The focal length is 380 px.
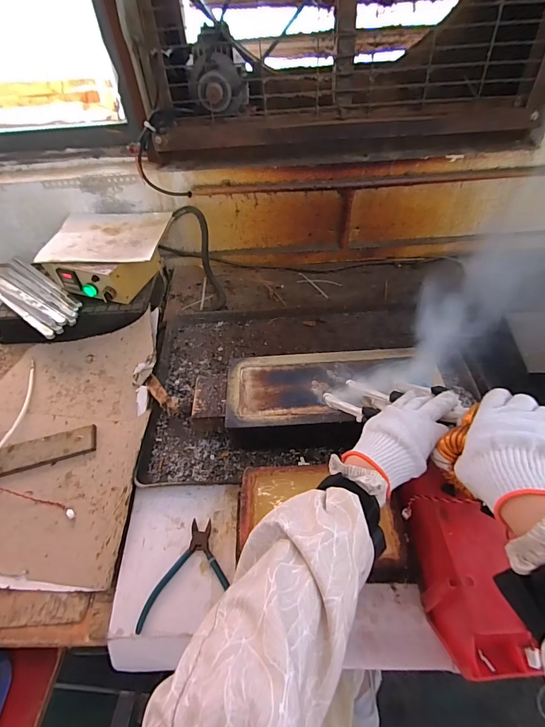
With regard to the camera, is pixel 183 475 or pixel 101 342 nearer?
pixel 183 475

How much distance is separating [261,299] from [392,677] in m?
1.13

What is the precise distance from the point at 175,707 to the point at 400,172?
965 millimetres

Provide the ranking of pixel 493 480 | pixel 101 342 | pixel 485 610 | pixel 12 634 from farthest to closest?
pixel 101 342
pixel 12 634
pixel 485 610
pixel 493 480

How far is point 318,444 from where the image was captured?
2.034ft

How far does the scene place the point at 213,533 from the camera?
54.7 cm

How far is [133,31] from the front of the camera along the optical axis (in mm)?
683

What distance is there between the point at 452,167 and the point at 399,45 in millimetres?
395

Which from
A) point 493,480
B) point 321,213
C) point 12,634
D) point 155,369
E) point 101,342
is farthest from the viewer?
point 321,213

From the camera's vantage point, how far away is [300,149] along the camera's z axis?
83.6cm

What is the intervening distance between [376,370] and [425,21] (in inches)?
35.34

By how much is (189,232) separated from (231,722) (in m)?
0.95

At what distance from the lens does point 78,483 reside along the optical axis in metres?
0.64

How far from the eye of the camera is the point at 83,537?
0.58m

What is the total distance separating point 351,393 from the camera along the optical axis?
0.58 meters

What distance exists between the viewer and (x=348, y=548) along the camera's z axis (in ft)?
0.97

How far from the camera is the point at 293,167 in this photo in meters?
0.86

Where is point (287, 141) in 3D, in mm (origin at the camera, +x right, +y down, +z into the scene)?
(33, -473, 816)

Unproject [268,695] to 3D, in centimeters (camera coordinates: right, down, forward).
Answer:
(-0.2, 18.0, 20.8)

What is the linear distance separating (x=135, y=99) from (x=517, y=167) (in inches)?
33.72

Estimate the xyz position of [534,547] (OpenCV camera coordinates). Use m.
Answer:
(0.189, 0.133, 0.276)

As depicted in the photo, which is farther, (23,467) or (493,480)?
(23,467)

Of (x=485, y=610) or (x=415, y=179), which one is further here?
(x=415, y=179)
